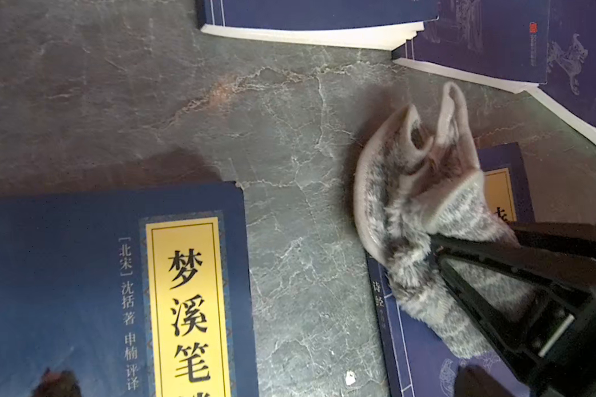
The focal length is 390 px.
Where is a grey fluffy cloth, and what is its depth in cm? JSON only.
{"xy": [419, 173], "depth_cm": 20.9}
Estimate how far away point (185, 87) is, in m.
0.191
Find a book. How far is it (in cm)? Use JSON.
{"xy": [95, 284], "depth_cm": 15.4}
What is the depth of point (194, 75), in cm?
19.3
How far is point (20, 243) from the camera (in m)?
0.147
